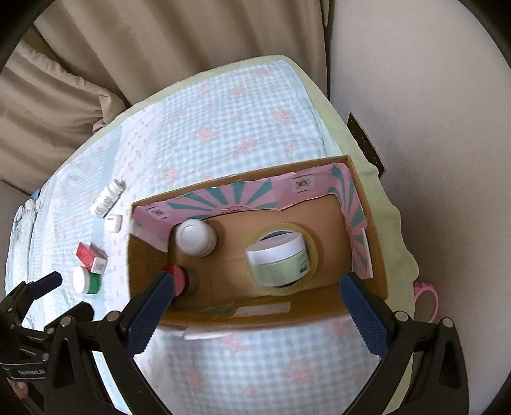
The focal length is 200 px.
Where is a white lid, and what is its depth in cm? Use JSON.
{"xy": [281, 247], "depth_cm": 19.5}
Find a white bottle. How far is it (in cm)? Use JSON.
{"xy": [110, 193], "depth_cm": 38.2}
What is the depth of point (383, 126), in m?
0.40
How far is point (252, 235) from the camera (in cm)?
29.4
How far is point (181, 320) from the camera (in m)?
0.20
